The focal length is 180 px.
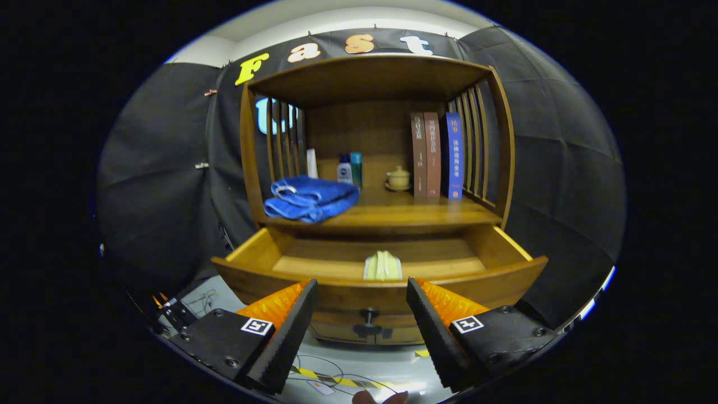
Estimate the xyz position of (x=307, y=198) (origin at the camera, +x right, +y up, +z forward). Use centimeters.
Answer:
(-12.0, 2.6, 38.2)

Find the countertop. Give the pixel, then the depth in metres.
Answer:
(415, 216), 0.362 metres

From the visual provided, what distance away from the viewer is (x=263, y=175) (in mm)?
1013

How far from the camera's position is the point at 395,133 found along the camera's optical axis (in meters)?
0.592

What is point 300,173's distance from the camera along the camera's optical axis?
0.627m

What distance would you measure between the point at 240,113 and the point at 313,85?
20.1 cm

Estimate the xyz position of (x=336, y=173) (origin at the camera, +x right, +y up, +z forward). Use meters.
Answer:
(-0.100, 0.155, 0.674)

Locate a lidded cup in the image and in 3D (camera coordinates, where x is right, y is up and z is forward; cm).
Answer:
(398, 177), at (10.8, 11.2, 54.4)

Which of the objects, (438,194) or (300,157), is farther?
(300,157)

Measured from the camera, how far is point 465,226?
0.313 m

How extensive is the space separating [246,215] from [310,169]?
0.847 meters

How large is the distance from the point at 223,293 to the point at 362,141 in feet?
4.105

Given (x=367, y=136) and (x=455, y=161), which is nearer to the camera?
(x=455, y=161)

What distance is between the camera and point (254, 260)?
31.2cm

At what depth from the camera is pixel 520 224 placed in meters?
0.663

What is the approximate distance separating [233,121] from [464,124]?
132.7cm

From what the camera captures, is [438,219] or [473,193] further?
[473,193]

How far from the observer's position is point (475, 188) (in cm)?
41.9

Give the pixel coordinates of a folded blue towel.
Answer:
(311, 197)

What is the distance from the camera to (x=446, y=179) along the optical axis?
1.494 feet
